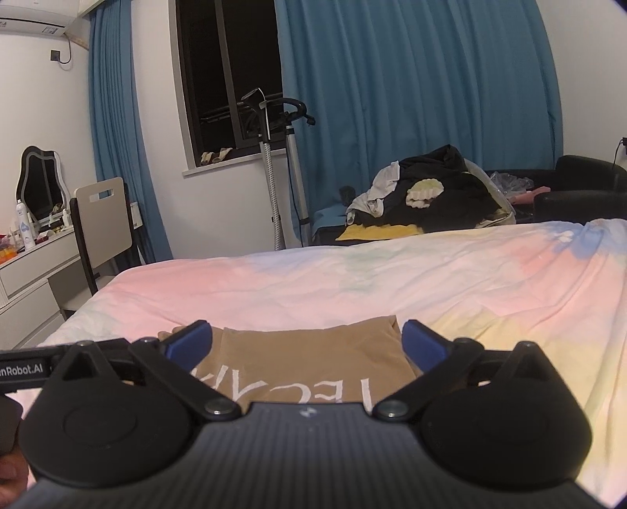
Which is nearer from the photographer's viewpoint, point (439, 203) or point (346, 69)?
point (439, 203)

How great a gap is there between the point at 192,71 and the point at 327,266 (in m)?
1.783

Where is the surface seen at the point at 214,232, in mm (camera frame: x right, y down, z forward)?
(-589, -130, 1787)

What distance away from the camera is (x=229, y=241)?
179.4cm

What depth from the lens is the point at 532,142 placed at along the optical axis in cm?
127.9

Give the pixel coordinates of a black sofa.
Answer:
[579, 180]

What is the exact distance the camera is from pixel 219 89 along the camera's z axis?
1592 millimetres

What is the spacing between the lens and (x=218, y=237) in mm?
1793

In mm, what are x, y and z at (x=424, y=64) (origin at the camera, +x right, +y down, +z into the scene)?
(623, -1009, 1229)

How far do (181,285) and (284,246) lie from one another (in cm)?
98.5

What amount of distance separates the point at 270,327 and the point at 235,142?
61.26 inches

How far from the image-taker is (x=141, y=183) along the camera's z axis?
162.6 cm

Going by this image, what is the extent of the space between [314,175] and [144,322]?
1.242 meters

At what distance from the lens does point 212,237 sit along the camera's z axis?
5.907 feet

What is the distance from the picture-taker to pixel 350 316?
39.6 cm

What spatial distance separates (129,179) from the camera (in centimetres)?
161.6

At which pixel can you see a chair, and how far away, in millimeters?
[106, 224], 1048 millimeters
